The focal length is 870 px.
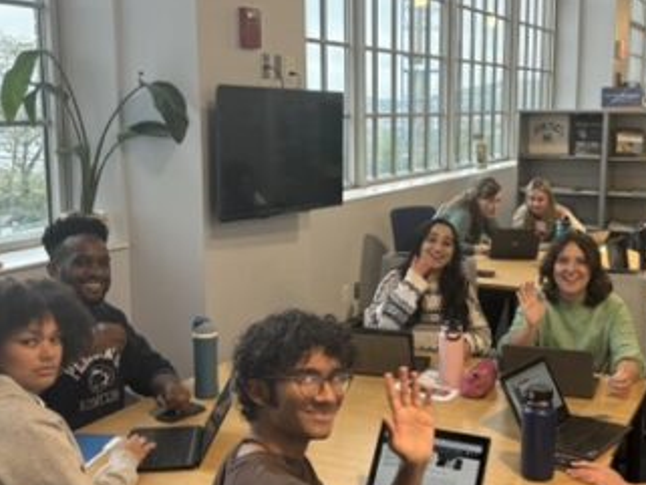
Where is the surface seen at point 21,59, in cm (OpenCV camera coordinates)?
(-108, -66, 327)

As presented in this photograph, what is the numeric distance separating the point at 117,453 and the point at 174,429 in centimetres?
32

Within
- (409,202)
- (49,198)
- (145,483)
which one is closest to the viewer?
(145,483)

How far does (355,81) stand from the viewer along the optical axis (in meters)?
5.57

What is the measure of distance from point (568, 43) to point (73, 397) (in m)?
7.52

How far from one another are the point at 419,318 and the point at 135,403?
122 centimetres

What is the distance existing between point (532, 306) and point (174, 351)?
1715mm

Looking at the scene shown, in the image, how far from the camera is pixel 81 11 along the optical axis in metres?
3.74

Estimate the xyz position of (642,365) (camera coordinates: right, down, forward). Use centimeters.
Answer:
(105, 41, 278)

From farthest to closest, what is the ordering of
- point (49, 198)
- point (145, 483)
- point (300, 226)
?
point (300, 226) → point (49, 198) → point (145, 483)

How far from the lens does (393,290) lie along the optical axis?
3.47 m

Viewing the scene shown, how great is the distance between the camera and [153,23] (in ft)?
12.1

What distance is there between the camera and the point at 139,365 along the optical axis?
298cm

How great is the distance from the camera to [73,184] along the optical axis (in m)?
3.83

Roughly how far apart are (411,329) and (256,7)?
163 cm

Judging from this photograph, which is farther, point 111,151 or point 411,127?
point 411,127

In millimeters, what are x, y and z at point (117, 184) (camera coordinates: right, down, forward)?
(-875, -250, 3846)

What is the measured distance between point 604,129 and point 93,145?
192 inches

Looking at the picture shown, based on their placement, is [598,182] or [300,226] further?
[598,182]

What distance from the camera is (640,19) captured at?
1151 cm

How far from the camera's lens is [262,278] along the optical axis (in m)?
4.21

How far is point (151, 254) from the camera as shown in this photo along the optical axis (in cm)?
386
